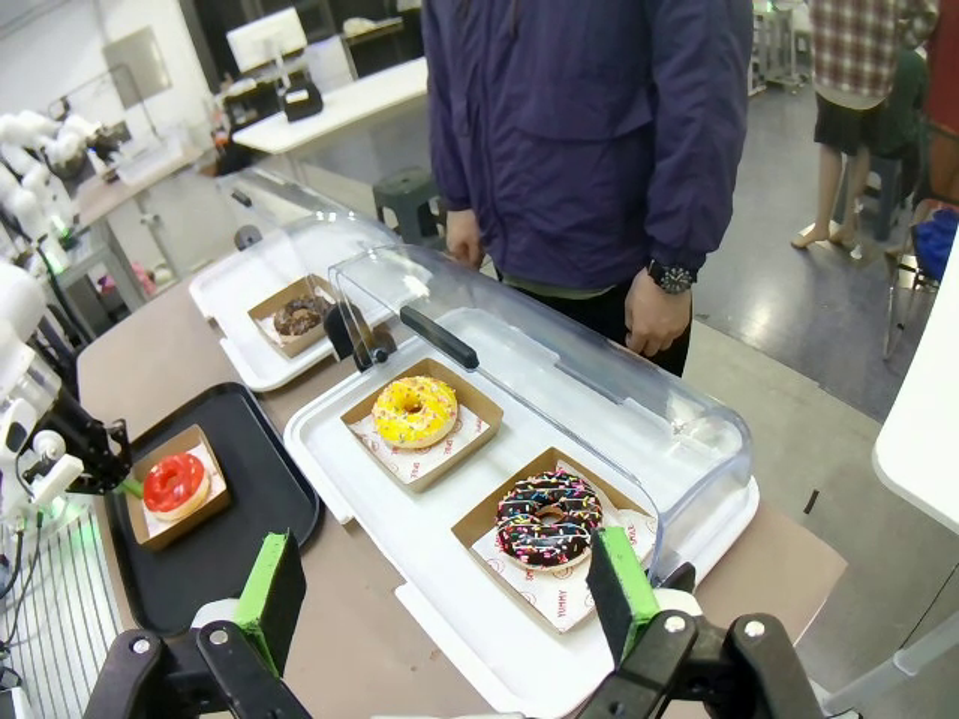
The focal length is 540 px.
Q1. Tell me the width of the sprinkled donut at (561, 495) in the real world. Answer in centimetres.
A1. 9.3 centimetres

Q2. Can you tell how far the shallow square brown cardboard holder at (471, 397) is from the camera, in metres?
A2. 0.604 metres

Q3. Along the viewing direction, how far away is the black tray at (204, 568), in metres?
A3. 0.519 metres

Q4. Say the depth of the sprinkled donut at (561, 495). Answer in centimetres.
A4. 46.6 centimetres

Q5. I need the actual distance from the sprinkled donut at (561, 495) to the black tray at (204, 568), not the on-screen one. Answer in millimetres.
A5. 394 millimetres

